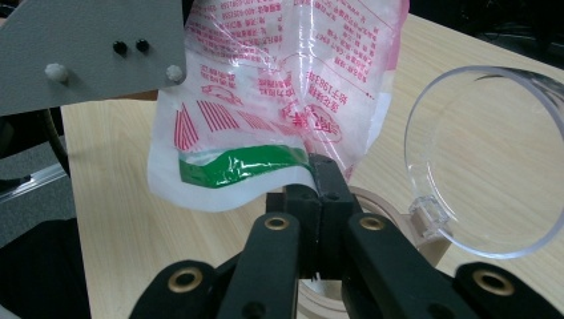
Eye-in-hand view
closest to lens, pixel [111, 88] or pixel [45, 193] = pixel [111, 88]
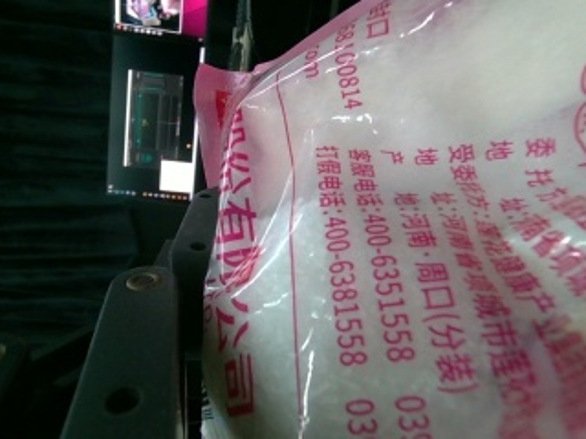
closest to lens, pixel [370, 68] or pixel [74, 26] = pixel [370, 68]
